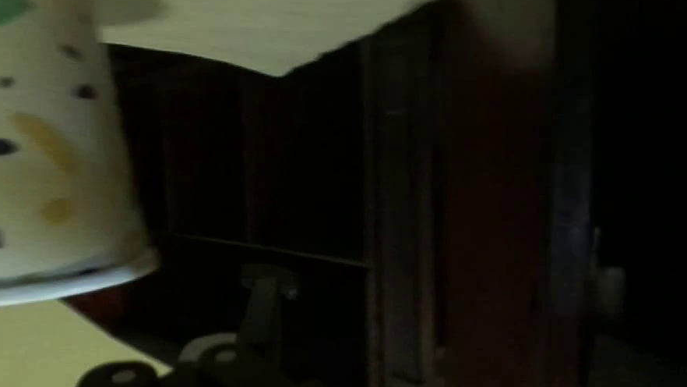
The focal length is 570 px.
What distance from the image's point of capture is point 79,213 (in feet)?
0.534

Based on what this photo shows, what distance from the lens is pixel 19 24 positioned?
0.156 metres

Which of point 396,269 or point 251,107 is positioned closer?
point 396,269

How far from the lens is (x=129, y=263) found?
0.178 m

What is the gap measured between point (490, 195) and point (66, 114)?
173 mm

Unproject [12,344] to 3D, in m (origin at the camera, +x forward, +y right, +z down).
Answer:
(0.868, -0.514, 0.235)

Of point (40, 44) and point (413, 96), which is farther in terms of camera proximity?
point (413, 96)

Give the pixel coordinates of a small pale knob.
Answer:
[610, 292]

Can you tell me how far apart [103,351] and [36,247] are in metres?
0.895

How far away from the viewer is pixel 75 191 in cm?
16.2

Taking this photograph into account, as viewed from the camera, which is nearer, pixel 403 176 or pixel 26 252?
pixel 26 252

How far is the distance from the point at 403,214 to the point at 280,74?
0.485 feet

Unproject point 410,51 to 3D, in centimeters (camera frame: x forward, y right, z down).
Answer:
(29.2, 3.4, -7.1)

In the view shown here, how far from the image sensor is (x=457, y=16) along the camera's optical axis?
265 millimetres

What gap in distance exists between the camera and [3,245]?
0.492ft

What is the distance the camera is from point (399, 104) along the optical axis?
0.984 ft

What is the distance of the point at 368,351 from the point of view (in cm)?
32.5

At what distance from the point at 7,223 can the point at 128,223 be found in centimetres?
3.8
